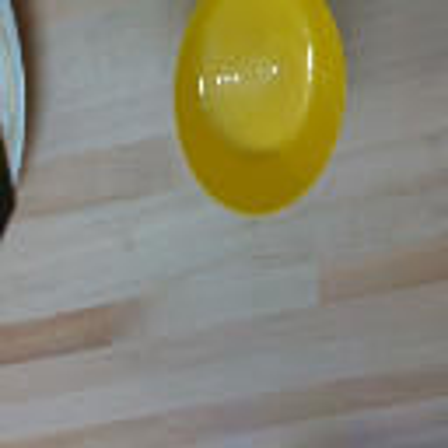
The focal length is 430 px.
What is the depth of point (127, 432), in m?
0.457
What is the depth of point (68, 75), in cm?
32.4
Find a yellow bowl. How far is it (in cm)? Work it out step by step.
Pixel: (260, 85)
Edges: (176, 106), (341, 106)
Span in the image = 341 - 176 = 165 px
Real span ≈ 11.7 cm
Distance from the camera = focal length × real span / span in the image = 430 × 11.7 / 165 = 30.5 cm
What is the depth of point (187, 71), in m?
0.309
